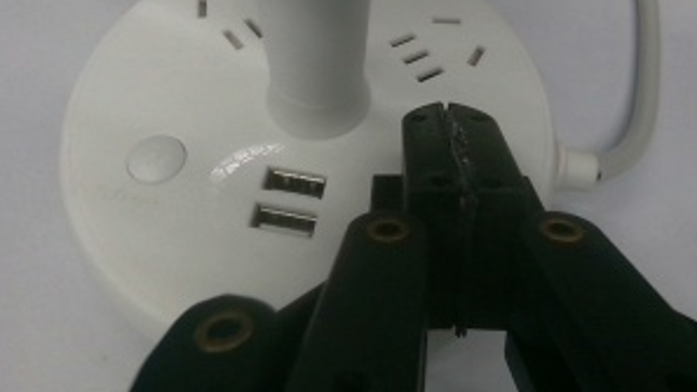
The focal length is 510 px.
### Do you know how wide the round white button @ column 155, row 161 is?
0.5 inches.

